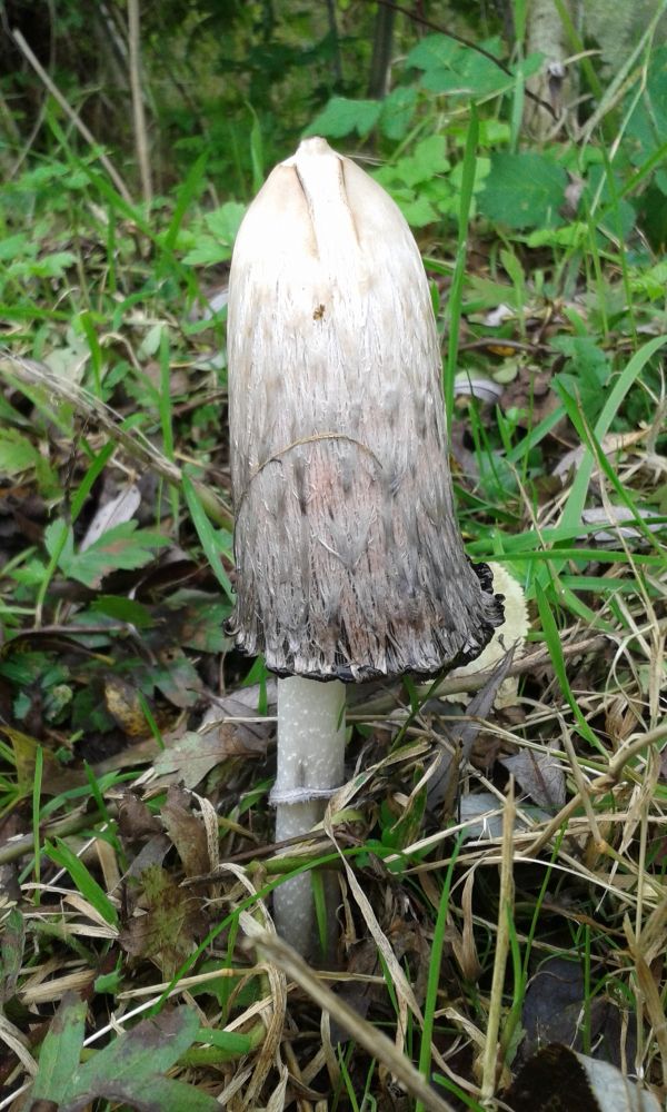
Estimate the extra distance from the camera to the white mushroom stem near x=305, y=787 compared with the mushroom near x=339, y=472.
approx. 2.4 inches
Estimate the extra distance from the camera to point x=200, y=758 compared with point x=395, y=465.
approx. 3.6 inches
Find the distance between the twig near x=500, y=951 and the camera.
approx. 10.3 inches
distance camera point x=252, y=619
approx. 11.7 inches
